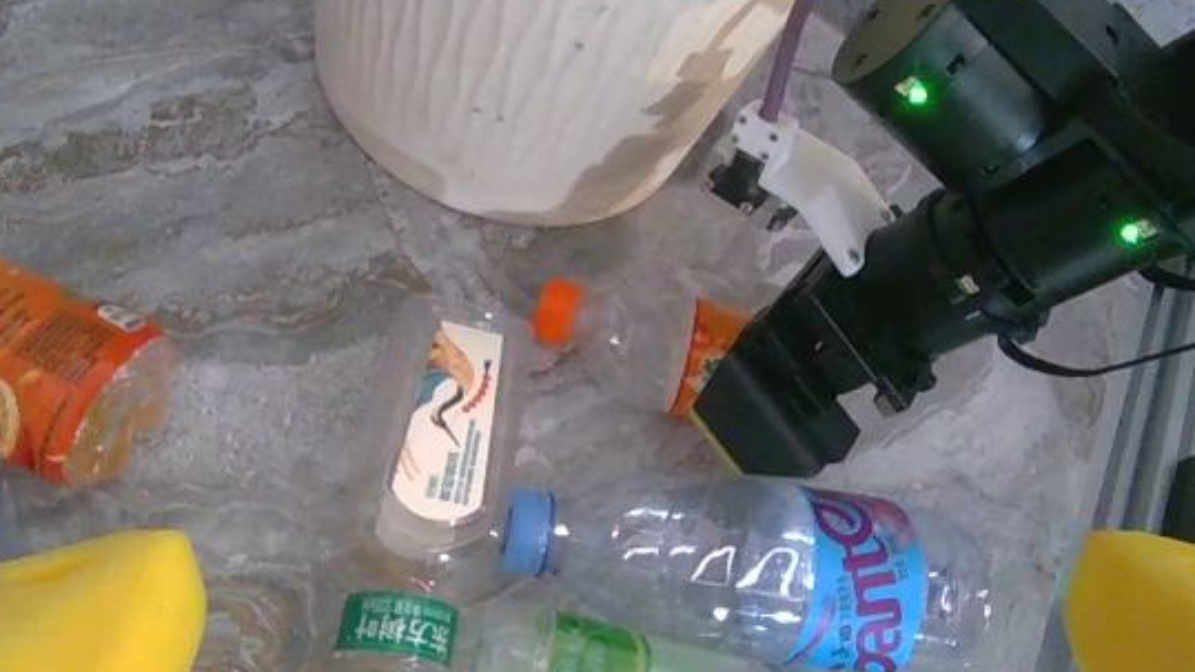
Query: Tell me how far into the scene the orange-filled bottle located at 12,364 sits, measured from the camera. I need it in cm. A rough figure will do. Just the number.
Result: 28
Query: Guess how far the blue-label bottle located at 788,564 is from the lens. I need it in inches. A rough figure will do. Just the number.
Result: 13
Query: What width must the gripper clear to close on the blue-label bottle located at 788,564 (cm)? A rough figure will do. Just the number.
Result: 7
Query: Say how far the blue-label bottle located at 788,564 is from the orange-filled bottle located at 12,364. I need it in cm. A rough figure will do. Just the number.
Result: 28
